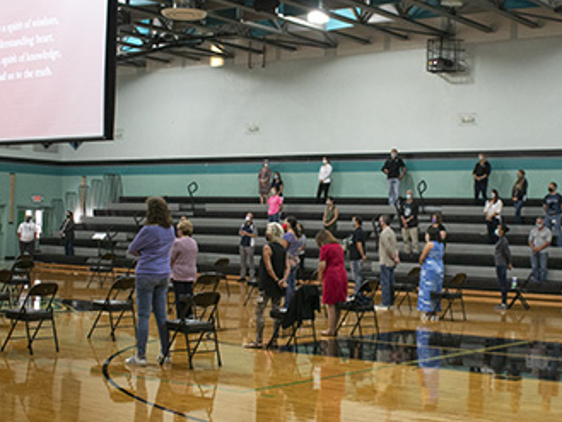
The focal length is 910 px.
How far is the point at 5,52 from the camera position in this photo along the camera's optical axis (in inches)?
263

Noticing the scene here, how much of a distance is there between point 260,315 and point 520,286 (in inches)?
346

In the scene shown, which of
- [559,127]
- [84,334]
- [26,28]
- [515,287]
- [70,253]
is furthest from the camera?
[70,253]

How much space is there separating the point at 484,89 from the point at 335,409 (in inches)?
636

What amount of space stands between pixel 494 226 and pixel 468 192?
8.80 ft

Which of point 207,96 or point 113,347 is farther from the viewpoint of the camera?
point 207,96

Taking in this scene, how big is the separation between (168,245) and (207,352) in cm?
182

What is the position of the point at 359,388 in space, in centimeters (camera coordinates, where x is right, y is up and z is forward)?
(71, -161, 817)

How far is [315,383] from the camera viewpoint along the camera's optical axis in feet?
27.6

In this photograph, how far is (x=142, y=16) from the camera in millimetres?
23286

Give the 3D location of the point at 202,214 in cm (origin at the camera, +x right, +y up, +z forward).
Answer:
(-221, -10, 2599)

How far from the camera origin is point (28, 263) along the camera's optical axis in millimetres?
13979

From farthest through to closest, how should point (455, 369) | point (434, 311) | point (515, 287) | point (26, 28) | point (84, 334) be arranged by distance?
point (515, 287), point (434, 311), point (84, 334), point (455, 369), point (26, 28)

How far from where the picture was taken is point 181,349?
10.4 metres

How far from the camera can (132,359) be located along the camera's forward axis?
31.4ft

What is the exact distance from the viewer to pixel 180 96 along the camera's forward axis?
28478mm

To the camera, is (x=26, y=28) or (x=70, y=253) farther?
(x=70, y=253)

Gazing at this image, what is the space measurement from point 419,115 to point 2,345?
15.0 meters

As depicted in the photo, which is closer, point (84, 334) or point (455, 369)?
point (455, 369)

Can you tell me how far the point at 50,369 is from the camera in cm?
896

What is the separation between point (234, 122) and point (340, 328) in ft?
49.5

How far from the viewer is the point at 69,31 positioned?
6257 mm

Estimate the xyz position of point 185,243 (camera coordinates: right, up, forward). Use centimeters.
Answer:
(-98, -34, 947)
